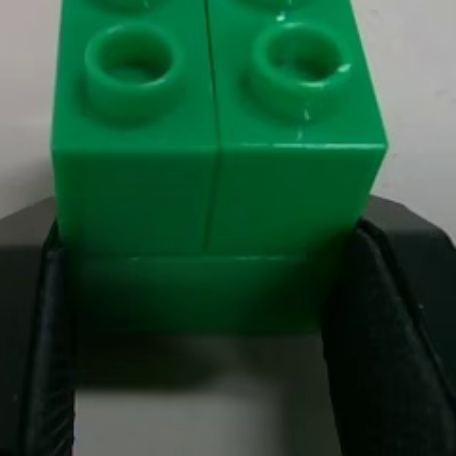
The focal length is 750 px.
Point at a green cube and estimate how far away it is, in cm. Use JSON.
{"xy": [218, 127], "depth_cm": 7.4}
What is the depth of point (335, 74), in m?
0.074
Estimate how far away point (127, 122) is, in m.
0.075
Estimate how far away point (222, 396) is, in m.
0.085
